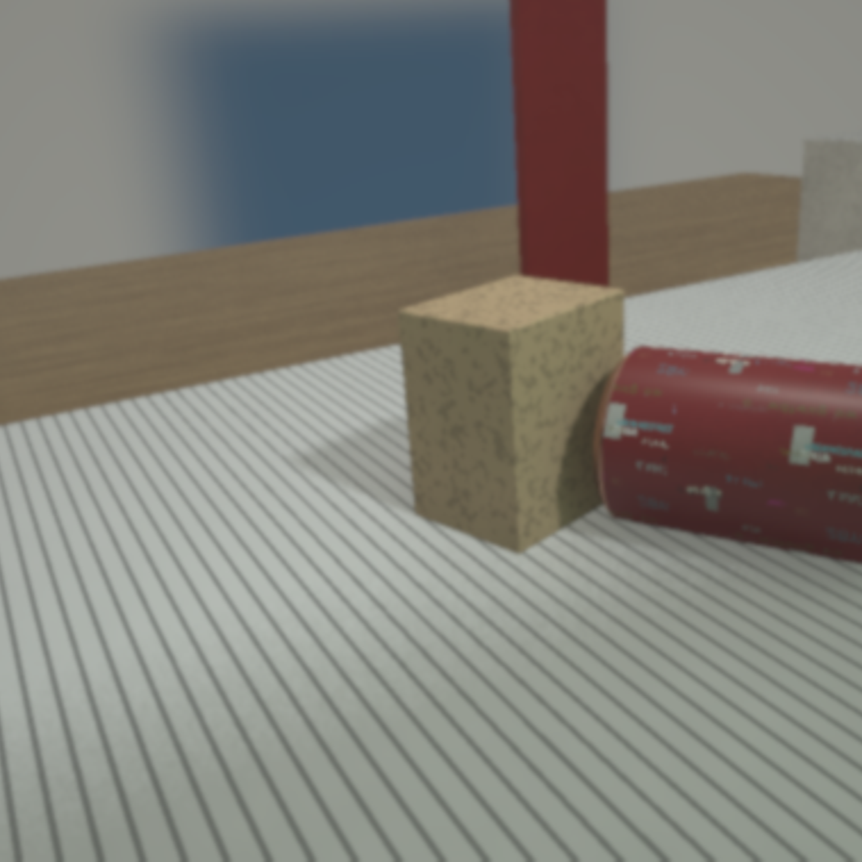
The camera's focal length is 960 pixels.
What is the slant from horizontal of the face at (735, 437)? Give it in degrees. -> 62 deg
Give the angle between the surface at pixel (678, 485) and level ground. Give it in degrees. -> 85 deg
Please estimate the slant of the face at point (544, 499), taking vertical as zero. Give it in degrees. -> 0 deg
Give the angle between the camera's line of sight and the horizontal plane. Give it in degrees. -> 21 deg
